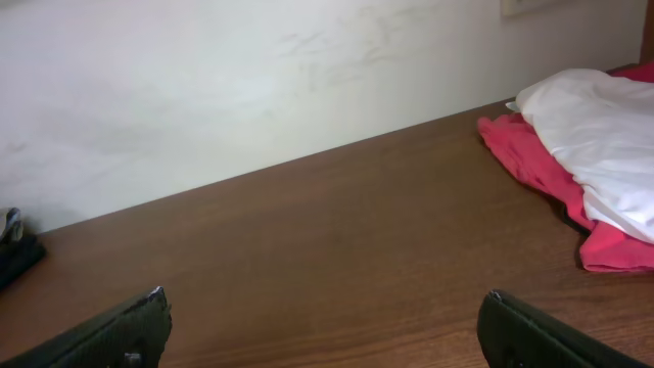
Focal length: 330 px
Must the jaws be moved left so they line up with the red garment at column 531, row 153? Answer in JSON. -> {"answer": false}
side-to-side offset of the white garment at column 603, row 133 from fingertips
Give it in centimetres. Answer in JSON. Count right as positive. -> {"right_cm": 32.1}
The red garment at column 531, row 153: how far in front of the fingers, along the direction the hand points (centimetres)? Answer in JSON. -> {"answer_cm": 32.8}
